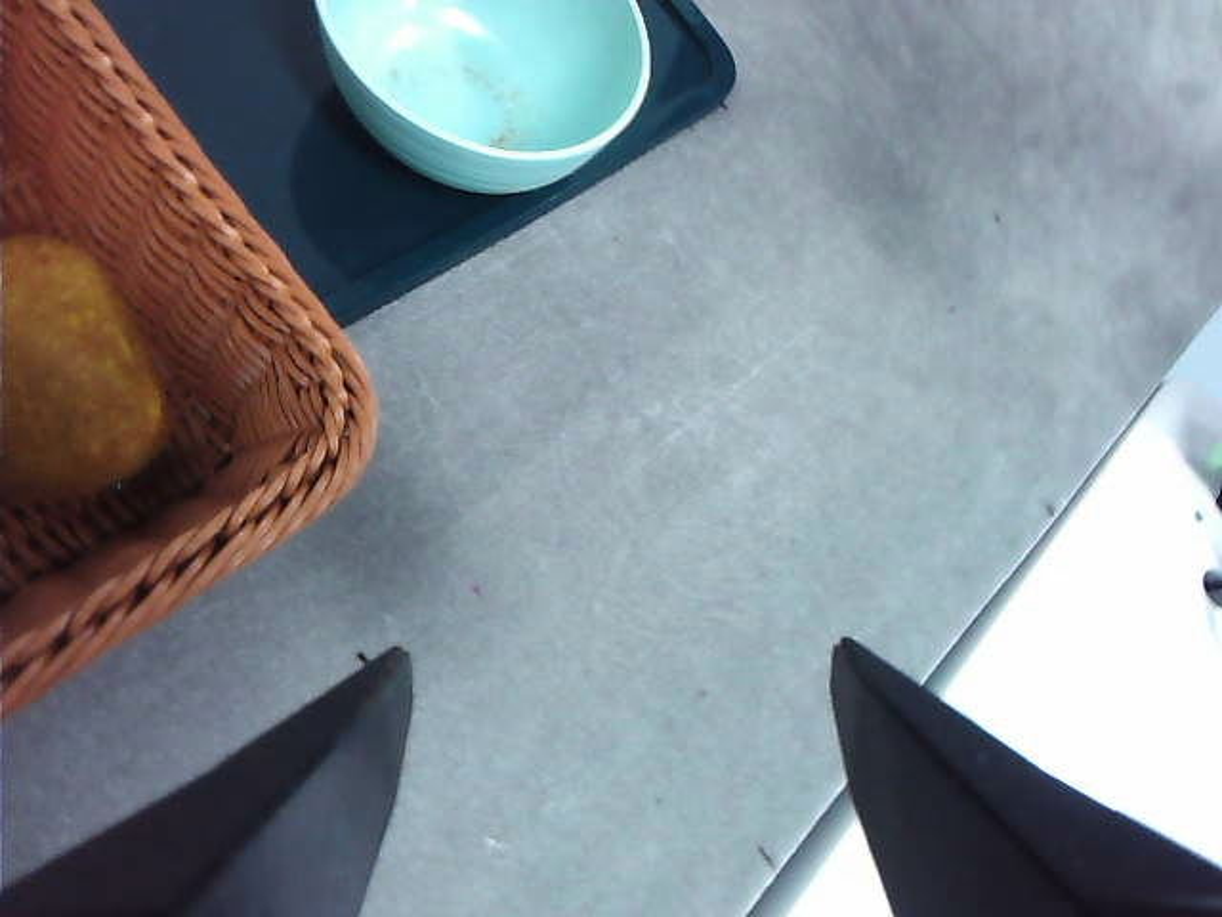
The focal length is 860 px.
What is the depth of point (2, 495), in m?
0.227
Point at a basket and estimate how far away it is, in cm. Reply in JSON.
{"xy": [104, 170], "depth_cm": 25.8}
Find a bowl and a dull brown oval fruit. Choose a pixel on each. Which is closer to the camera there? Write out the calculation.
Bowl: pixel (493, 96), depth ≈ 36.0 cm
Dull brown oval fruit: pixel (83, 390), depth ≈ 22.3 cm
Compare the depths: 22.3 < 36.0
Closer to the camera: dull brown oval fruit
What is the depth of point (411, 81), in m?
0.349
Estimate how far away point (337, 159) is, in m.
0.327
